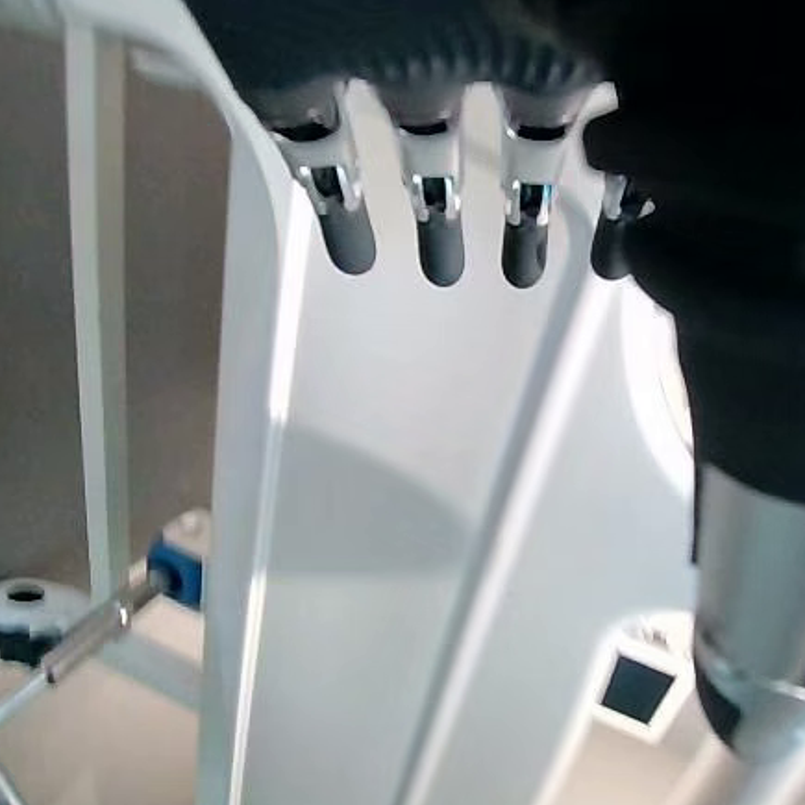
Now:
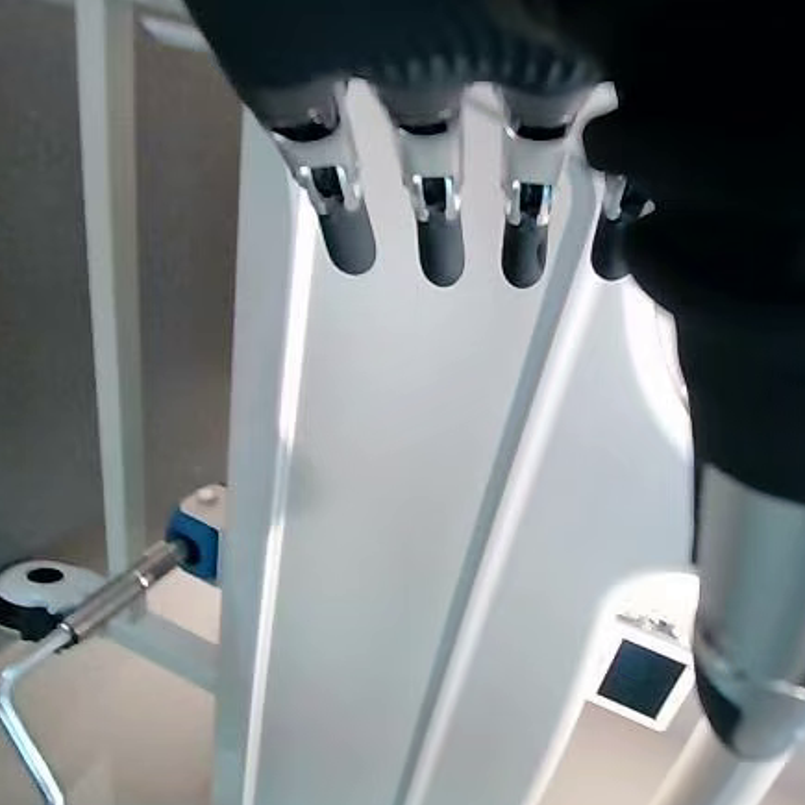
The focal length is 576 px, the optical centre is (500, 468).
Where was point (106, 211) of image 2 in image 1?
[92, 238]
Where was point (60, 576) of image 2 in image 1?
[41, 596]
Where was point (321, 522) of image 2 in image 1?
[305, 554]
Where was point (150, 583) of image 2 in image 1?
[132, 613]
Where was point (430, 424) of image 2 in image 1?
[413, 461]
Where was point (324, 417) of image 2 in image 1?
[310, 452]
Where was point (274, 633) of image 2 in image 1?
[258, 662]
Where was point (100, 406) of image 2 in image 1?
[84, 428]
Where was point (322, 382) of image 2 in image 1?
[308, 419]
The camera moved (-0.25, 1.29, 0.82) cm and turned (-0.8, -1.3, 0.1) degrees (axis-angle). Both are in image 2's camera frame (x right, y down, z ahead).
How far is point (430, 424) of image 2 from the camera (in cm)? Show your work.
In image 1: (413, 461)
Lens distortion: small
With the camera's turn undone = (413, 461) rotated by (0.8, 1.3, -0.1) degrees = (426, 453)
Disparity in y = 453 - 424 = 29 px
Pixels from centre = 453 - 468 = -15 px
Depth = (focal length · move down - pixels from centre · move ahead) / disparity = (576 · 1.29 - (-15) · 0.82) / 29 = (743.04 - (-12.3)) / 29 = 755.34 / 29 = 26.0 cm
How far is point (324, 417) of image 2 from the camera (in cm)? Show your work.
In image 1: (310, 452)
Lens distortion: small
With the camera's turn undone = (310, 452) rotated by (0.8, 1.3, -0.1) degrees = (324, 444)
Disparity in y = 444 - 417 = 27 px
Pixels from centre = 444 - 468 = -24 px
Depth = (focal length · move down - pixels from centre · move ahead) / disparity = (576 · 1.29 - (-24) · 0.82) / 27 = (743.04 - (-19.68)) / 27 = 762.72 / 27 = 28.2 cm
